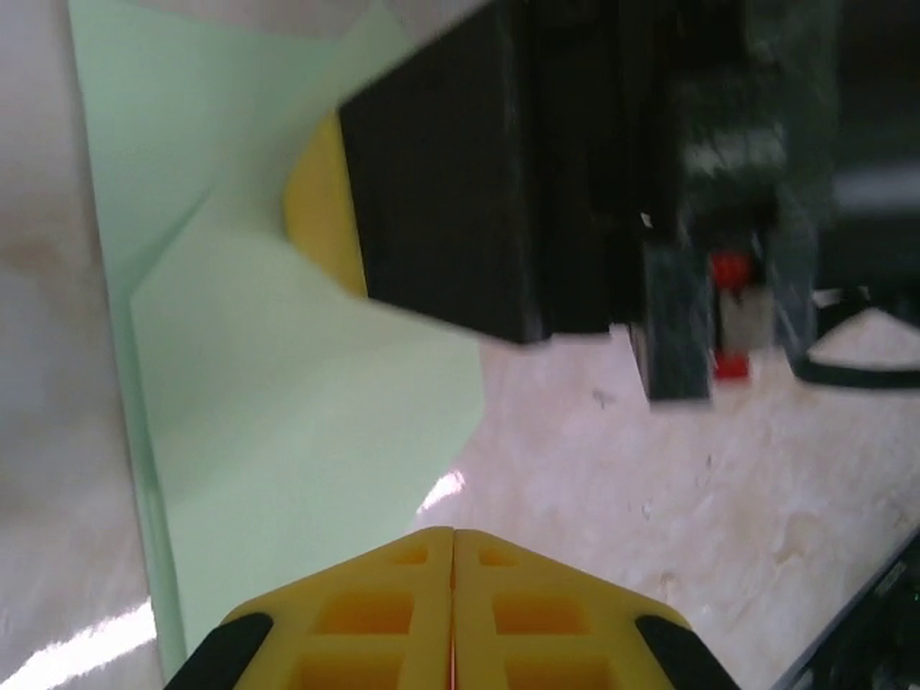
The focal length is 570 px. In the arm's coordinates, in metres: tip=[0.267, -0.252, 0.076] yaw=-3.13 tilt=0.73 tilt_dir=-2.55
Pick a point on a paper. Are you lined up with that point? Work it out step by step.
Paper: pixel (288, 403)
Spot straight below the gripper: (305, 466)
Gap right in the picture ≈ -0.004 m
Gap up in the picture ≈ 0.017 m
Picture right, in the arm's axes = (cos(yaw), sin(yaw)) = (cos(-3.13), sin(-3.13)) = (-1.000, -0.012)
Picture up, in the arm's axes = (-sin(yaw), cos(yaw)) = (0.012, -1.000)
Move = gap right * picture right + gap up * picture up = -0.004 * (-1.000, -0.012) + 0.017 * (0.012, -1.000) = (0.004, -0.017) m
New position = tip + move = (0.267, -0.252) + (0.004, -0.017) = (0.271, -0.269) m
Distance to move = sqrt(0.004^2 + (-0.017)^2) = 0.017 m
Lined up (within 0.02 m)? 0.017 < 0.02, so yes
